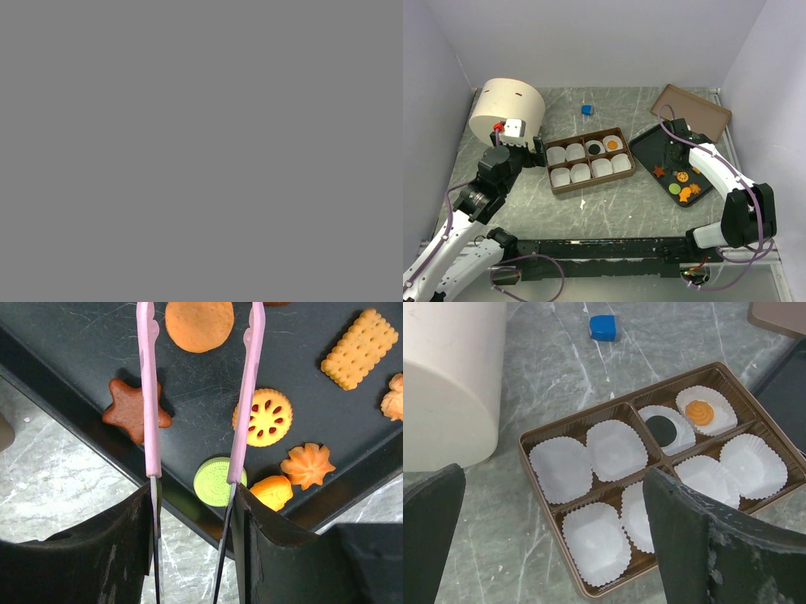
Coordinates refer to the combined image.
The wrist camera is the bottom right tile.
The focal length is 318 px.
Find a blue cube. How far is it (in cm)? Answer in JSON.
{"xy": [603, 327], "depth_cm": 52.2}
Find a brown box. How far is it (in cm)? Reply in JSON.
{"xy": [601, 409], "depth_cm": 41.5}
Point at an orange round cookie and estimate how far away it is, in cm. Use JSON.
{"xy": [699, 412], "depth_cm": 46.2}
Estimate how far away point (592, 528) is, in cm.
38.4
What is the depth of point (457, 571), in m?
0.359
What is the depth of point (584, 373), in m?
0.501
